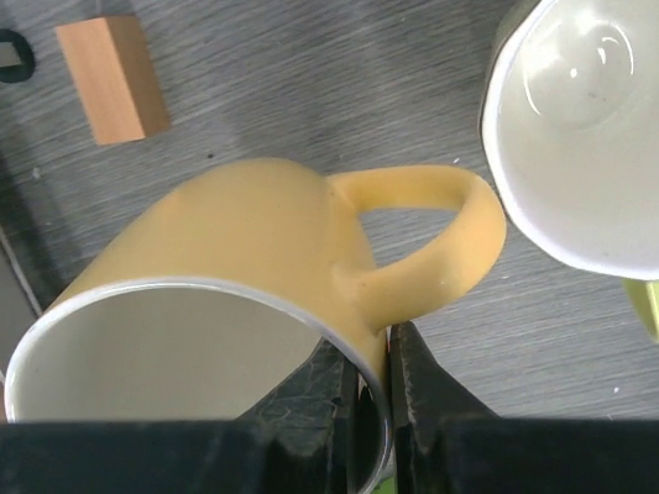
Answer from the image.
After rotating the image 180 degrees, does the yellow mug appear to the left of the small wooden block located at 114,77?
(A) yes
(B) no
Answer: (A)
If the only one of the yellow mug and the small wooden block located at 114,77 left unmoved is the one nearest the lens, is the yellow mug left unmoved?
(A) no
(B) yes
Answer: (B)
A robot reported the yellow mug as the more distant object compared with the small wooden block located at 114,77. Was that report accurate?
(A) no
(B) yes
Answer: (A)
Between the yellow mug and the small wooden block located at 114,77, which would max() with key set to pixel x return, the yellow mug or the small wooden block located at 114,77?
(A) the yellow mug
(B) the small wooden block
Answer: (A)
